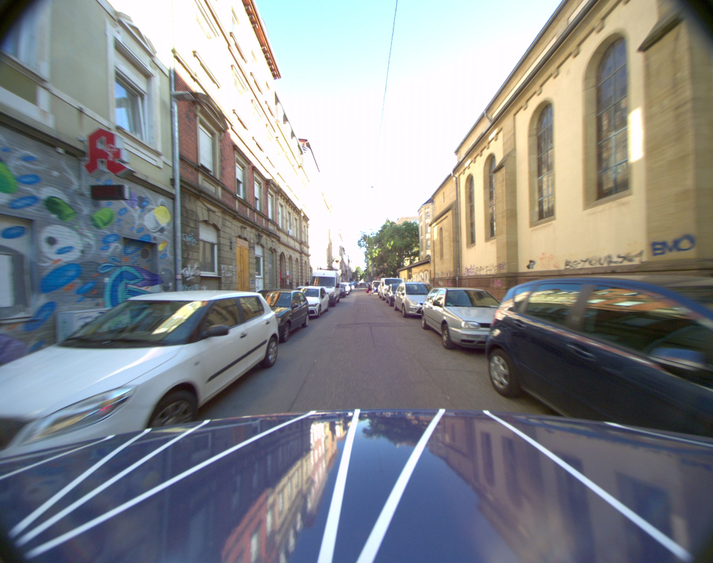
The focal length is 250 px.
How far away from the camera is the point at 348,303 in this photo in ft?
65.5

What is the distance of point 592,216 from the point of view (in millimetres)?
7207

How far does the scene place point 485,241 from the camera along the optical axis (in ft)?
44.1

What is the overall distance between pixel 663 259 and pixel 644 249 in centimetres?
95

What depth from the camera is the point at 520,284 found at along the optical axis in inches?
408

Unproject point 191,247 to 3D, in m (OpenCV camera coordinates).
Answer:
(-5.55, -1.23, 8.35)

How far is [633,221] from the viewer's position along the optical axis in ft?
20.2

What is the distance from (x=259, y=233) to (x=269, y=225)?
1.86 meters

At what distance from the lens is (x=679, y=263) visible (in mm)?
4884

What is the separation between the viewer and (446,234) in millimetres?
18555

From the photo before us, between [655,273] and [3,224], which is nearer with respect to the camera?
[3,224]

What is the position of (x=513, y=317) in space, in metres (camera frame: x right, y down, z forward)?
(2.03, 0.43, 3.26)

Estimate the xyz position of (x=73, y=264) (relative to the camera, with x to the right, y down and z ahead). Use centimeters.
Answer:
(-572, -39, 504)

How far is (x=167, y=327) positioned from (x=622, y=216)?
1024cm

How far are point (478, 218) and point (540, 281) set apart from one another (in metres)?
6.08

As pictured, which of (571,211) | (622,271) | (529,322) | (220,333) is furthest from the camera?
(571,211)

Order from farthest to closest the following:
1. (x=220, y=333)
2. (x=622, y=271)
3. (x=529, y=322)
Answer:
(x=622, y=271)
(x=220, y=333)
(x=529, y=322)

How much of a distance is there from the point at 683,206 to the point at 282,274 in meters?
18.8

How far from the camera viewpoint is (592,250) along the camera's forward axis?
7230 millimetres

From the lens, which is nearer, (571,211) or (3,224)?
(3,224)

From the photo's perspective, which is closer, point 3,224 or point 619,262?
point 3,224

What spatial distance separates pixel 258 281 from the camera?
14.5 metres

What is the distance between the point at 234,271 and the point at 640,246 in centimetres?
1350
